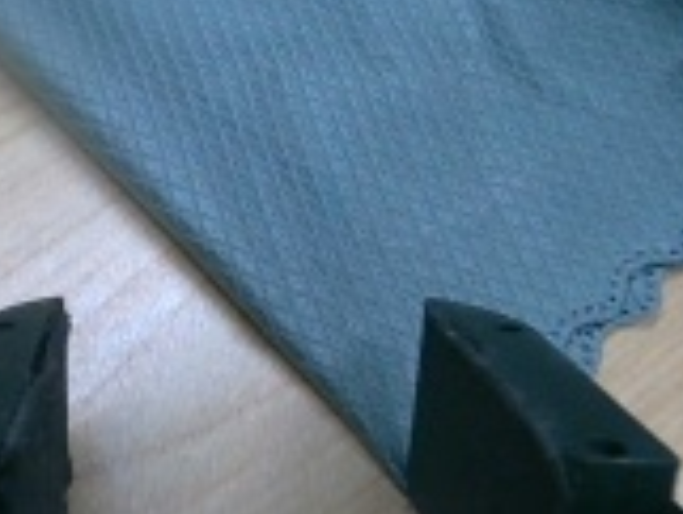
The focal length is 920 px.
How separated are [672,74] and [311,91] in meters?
0.057

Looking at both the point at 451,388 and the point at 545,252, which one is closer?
the point at 451,388

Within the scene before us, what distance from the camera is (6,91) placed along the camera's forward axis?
0.438ft

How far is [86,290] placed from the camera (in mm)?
118

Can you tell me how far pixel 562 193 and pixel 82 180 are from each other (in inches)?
2.67

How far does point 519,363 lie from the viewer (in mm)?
84

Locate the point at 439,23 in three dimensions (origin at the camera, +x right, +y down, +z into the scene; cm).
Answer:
(1.4, -3.6, 15.3)

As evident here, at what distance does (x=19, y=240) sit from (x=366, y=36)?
0.063 meters

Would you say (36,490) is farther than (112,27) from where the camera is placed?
No

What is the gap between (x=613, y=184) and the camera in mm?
143

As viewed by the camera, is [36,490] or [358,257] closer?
[36,490]

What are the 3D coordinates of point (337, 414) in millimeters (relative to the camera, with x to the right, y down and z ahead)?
(-1, 19, 115)

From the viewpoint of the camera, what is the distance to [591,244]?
0.136 metres

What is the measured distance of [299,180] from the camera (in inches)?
5.20

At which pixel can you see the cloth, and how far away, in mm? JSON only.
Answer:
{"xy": [358, 48], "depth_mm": 147}

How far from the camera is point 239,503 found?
0.349 ft

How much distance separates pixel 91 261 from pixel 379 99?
50 millimetres

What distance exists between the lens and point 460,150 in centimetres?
14.1
